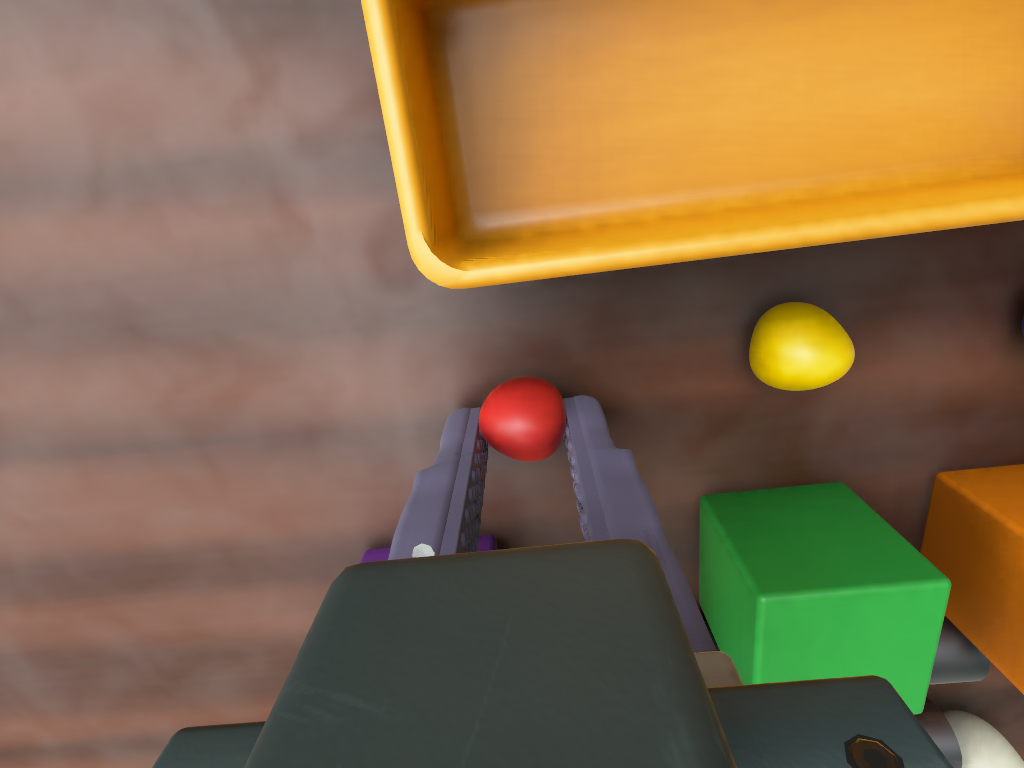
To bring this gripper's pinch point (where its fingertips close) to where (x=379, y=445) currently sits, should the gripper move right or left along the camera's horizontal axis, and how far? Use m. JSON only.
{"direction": "left", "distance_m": 0.050}

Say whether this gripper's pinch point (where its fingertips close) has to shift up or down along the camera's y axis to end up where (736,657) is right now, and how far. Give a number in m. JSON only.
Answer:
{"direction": "down", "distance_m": 0.072}

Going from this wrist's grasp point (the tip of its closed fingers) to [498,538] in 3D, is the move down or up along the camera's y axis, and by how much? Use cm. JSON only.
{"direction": "down", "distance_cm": 4.4}

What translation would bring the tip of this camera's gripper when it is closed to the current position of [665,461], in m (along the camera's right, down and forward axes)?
(0.049, 0.013, 0.010)

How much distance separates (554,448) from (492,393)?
0.079 ft

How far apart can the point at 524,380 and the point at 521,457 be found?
22 mm

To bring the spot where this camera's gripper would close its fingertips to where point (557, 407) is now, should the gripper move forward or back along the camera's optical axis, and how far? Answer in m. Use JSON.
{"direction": "back", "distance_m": 0.021}

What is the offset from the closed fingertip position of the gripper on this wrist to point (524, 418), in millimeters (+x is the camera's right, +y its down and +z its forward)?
(-1, -4, -26)

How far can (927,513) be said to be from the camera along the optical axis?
0.183m

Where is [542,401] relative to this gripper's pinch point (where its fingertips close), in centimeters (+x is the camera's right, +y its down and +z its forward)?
(0.4, -0.9, -2.3)

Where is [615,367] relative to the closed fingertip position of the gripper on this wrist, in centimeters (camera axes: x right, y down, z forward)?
(2.9, -1.9, -0.2)

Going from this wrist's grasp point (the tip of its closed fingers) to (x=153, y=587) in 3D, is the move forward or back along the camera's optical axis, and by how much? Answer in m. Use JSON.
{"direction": "forward", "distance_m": 0.033}

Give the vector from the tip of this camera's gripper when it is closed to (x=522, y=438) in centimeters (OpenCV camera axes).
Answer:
(-0.1, 0.1, -2.6)

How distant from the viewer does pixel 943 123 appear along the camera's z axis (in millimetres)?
135

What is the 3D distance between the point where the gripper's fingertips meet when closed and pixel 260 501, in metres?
0.101

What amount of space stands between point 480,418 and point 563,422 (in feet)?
0.079

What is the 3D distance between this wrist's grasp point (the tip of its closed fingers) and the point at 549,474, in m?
0.024

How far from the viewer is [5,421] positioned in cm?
17.6

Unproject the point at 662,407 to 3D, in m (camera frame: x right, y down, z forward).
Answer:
(0.050, 0.008, 0.171)

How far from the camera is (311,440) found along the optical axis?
177 mm
